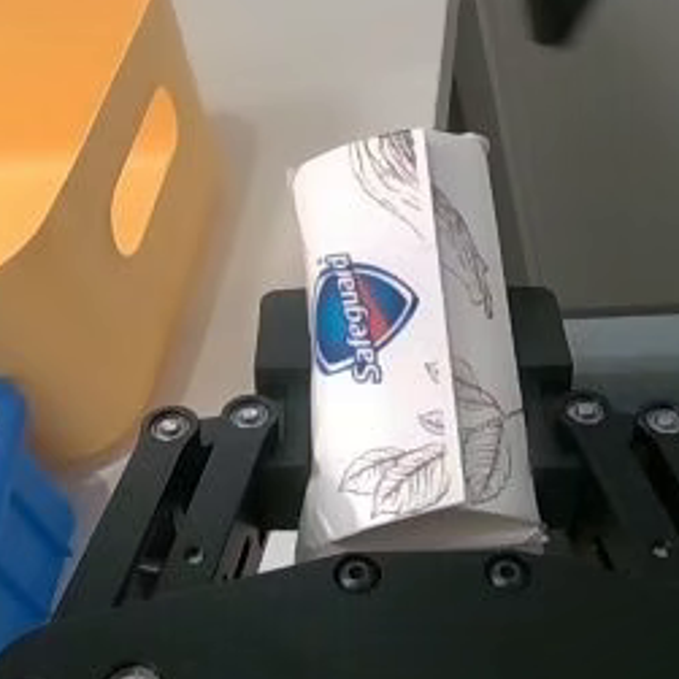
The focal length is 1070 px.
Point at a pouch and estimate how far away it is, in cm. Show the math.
Location: (399, 334)
Endpoints: (312, 343), (512, 334)
Span in the image = sqrt((512 - 312)^2 + (343 - 334)^2) = 200 px
Real span ≈ 2.9 cm
Distance = focal length * real span / span in the image = 1070 * 2.9 / 200 = 15.5 cm
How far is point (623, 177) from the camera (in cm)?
110.6
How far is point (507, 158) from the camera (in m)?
1.098
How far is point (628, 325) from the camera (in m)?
1.311
